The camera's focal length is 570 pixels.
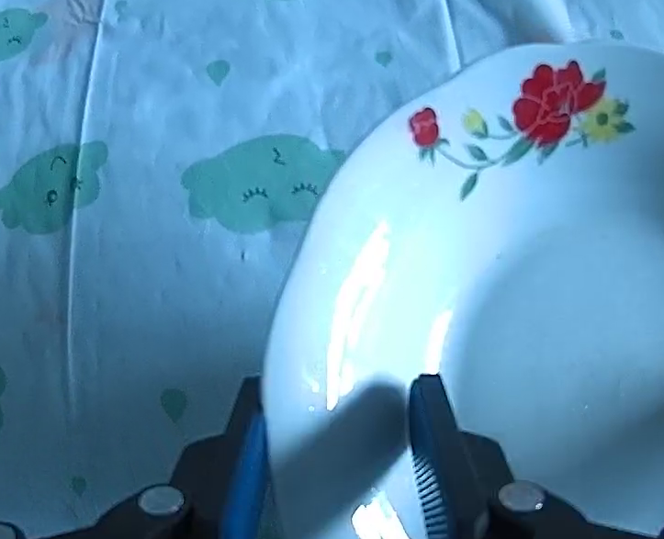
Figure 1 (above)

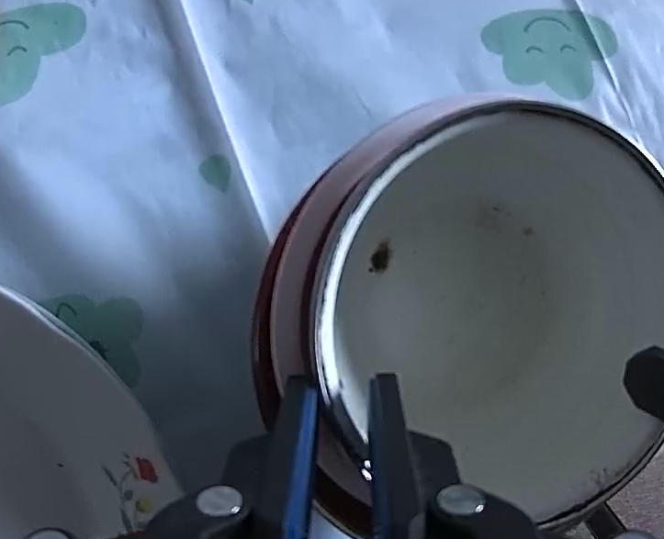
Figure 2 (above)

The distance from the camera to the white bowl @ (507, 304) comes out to 174 mm.
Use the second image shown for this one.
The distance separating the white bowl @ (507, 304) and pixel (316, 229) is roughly 78 mm.
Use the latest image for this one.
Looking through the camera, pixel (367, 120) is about 206 mm away.
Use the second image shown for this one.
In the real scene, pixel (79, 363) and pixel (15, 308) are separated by 25 mm, point to point.
